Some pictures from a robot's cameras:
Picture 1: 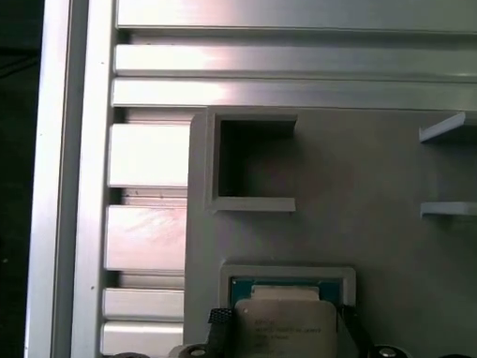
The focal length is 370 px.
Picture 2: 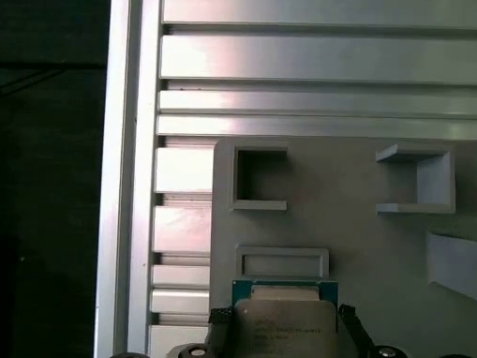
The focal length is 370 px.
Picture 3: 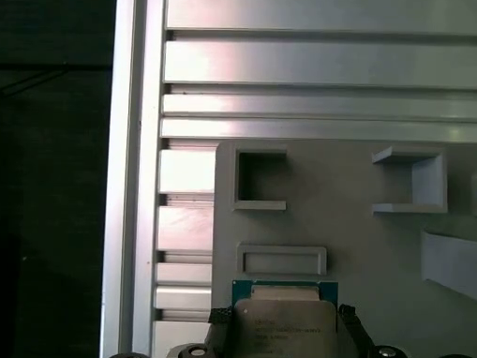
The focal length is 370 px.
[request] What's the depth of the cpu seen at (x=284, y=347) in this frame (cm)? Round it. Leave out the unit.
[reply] 15
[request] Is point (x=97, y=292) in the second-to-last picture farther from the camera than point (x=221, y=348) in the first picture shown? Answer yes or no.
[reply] Yes.
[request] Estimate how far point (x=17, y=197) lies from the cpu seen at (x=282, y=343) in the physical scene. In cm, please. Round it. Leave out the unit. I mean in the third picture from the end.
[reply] 111
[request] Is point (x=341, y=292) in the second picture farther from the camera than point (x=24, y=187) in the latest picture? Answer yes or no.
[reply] No.
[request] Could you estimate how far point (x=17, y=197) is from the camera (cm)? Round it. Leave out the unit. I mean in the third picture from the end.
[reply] 107
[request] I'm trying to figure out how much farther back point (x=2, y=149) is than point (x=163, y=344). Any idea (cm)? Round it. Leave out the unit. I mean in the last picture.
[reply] 91
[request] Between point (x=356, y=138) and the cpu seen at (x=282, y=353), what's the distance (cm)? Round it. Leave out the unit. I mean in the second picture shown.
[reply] 15
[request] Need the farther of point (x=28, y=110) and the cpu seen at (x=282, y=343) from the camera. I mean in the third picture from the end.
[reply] point (x=28, y=110)
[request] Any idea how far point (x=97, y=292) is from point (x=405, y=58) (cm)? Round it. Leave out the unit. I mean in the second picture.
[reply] 27
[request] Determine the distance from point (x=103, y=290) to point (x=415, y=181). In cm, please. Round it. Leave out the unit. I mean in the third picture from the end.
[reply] 16
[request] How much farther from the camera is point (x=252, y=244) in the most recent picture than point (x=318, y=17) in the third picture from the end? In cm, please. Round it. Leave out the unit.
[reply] 6
